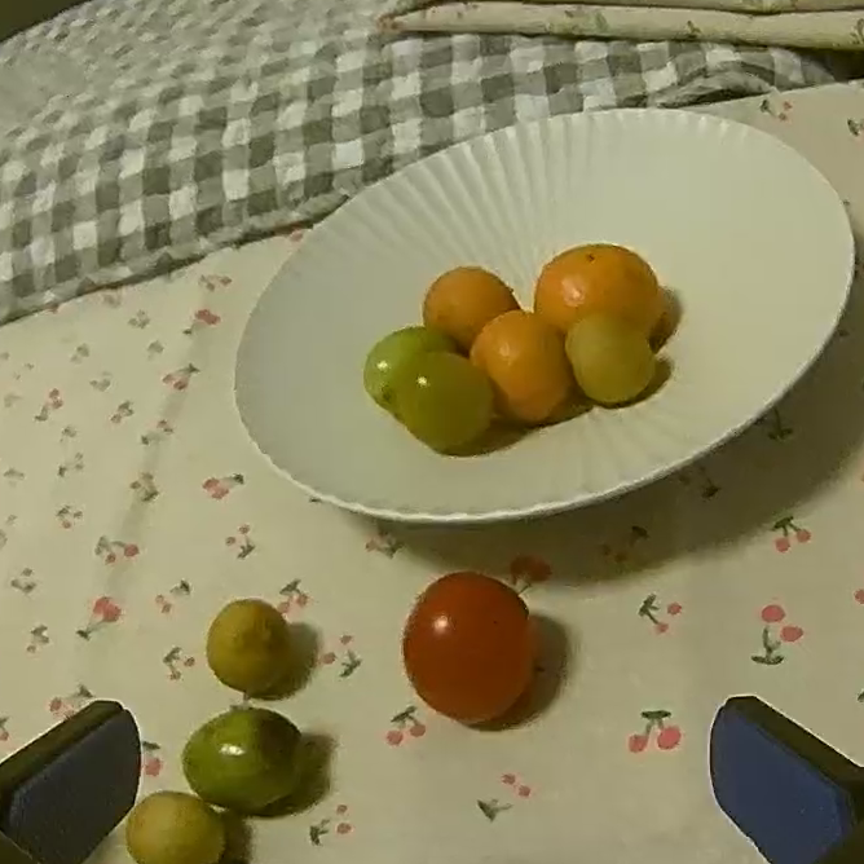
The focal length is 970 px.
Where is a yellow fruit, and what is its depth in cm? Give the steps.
Position in the image: (250, 644)
Opposite edges: (206, 648), (290, 648)
Span in pixels = 290 - 206 = 84 px
Real span ≈ 2.5 cm
Distance = focal length × real span / span in pixels = 970 × 2.5 / 84 = 28.9 cm
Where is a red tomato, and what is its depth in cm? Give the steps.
Position in the image: (467, 644)
Opposite edges: (440, 712), (505, 584)
Span in pixels = √((505 - 440)² + (712 - 584)²) = 144 px
Real span ≈ 3.7 cm
Distance = focal length × real span / span in pixels = 970 × 3.7 / 144 = 24.9 cm
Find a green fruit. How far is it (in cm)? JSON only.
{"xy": [239, 756], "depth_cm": 24.1}
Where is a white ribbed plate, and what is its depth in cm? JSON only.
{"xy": [555, 154], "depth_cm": 37.3}
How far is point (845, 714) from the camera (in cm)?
21.2
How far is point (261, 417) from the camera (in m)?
0.31
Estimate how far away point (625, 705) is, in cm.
23.7
